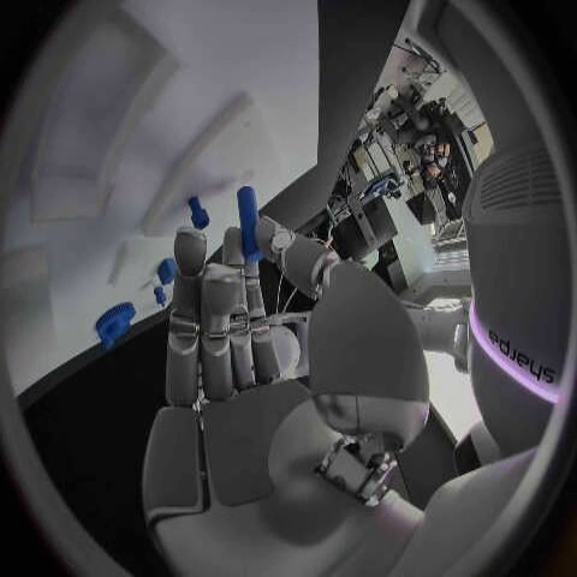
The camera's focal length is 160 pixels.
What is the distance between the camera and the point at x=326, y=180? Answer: It's roughly 310 mm from the lens.
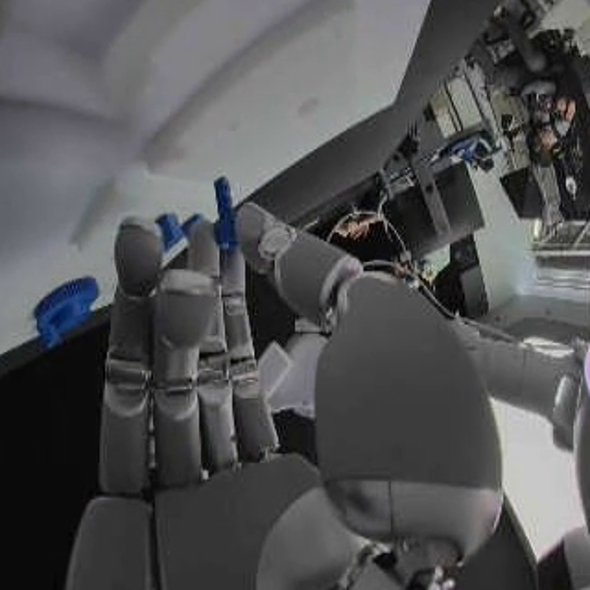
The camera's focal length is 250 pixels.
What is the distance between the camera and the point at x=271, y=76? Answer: It's roughly 99 mm from the lens.
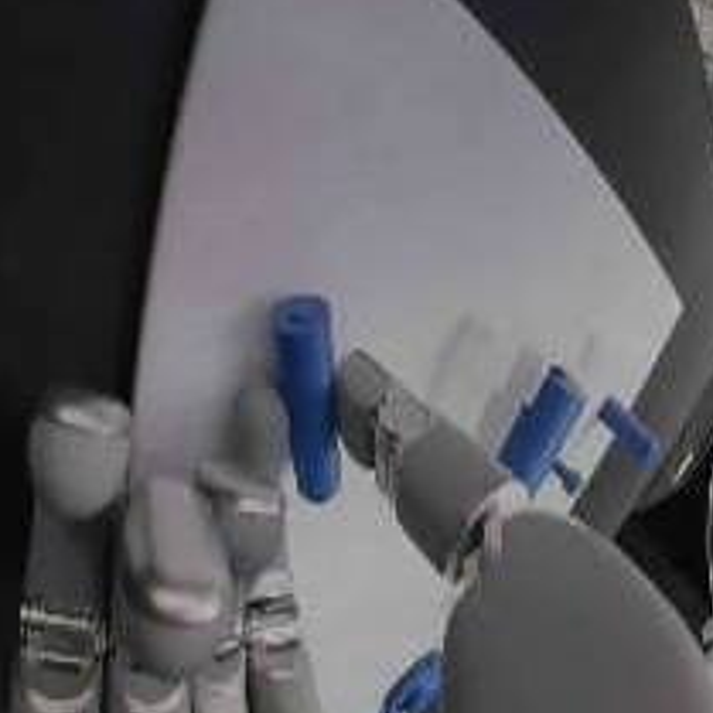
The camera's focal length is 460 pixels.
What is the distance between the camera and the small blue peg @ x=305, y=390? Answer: It's roughly 121 mm from the lens.
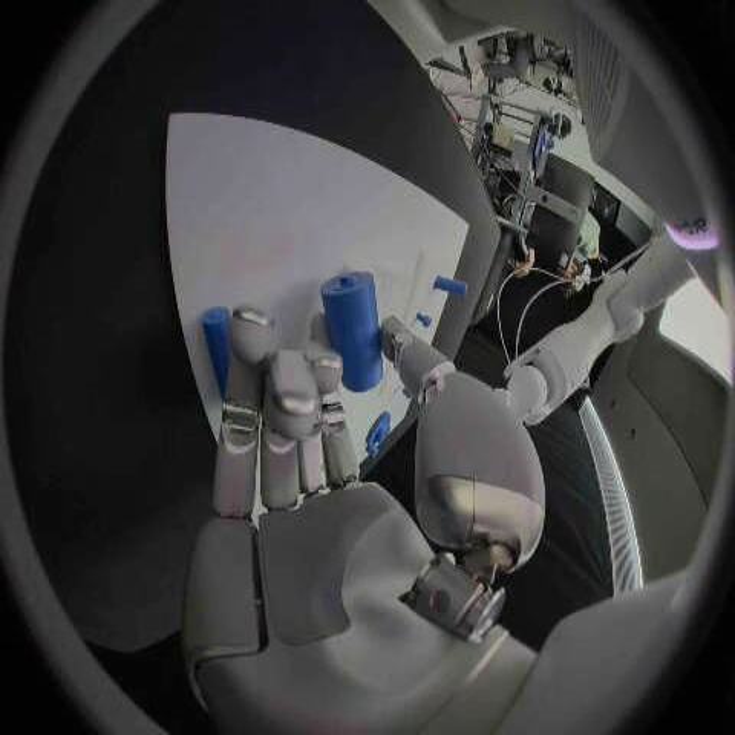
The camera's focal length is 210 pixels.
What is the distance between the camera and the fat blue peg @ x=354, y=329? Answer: It's roughly 131 mm from the lens.
